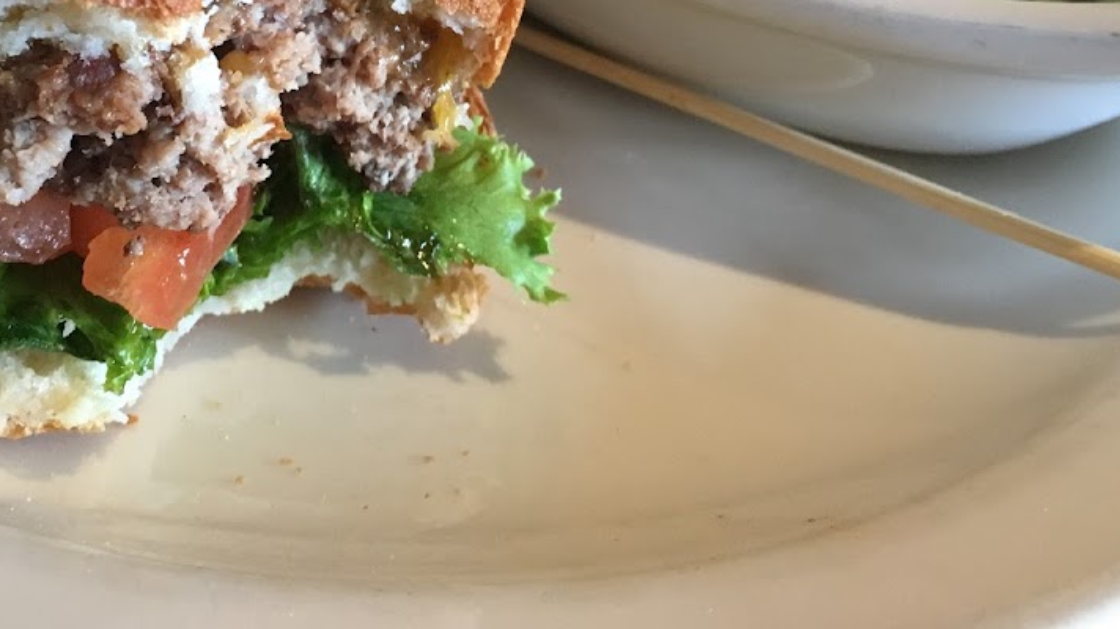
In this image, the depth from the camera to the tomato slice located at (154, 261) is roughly 24.3 centimetres.
